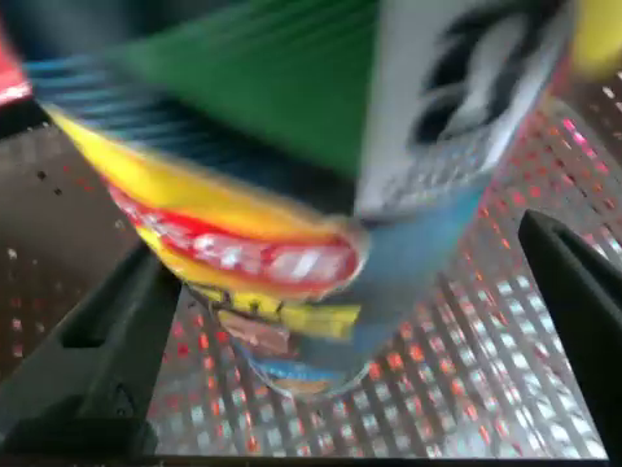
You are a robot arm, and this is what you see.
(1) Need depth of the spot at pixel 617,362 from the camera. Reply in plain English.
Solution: 79 mm, roughly.
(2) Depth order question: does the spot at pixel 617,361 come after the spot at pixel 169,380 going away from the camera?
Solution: no
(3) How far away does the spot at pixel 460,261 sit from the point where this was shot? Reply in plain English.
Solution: Roughly 238 mm from the viewpoint.
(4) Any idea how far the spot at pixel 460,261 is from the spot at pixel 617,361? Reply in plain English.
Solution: 162 mm
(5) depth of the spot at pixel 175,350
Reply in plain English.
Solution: About 230 mm from the camera.
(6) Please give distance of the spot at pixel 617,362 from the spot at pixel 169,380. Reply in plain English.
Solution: That's roughly 205 mm.
